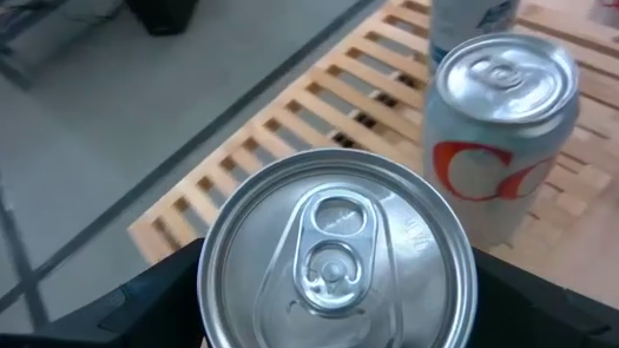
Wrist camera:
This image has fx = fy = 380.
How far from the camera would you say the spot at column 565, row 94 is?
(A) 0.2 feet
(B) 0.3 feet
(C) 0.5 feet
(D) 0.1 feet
C
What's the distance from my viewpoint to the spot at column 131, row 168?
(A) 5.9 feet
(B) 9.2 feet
A
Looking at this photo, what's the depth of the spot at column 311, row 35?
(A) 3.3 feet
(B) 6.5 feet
B
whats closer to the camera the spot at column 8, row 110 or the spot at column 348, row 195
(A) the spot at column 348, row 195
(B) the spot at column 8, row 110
A
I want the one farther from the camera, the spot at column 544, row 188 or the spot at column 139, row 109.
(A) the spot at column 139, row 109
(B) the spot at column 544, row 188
A
